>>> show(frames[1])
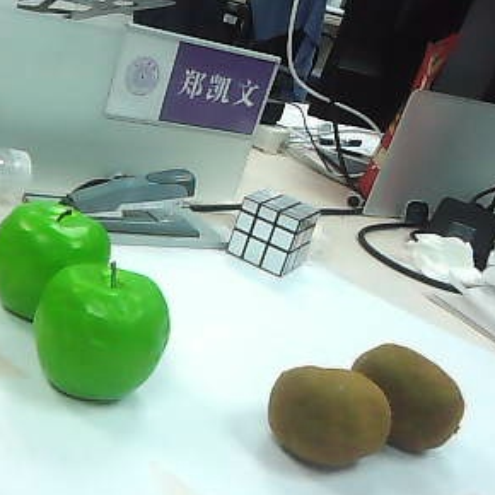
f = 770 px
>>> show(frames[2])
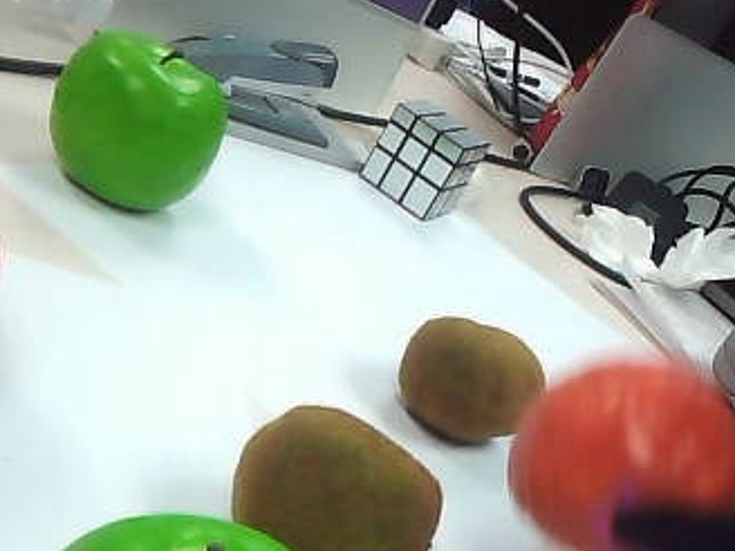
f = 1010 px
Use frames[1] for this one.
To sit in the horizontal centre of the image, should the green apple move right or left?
right
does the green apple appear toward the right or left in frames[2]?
left
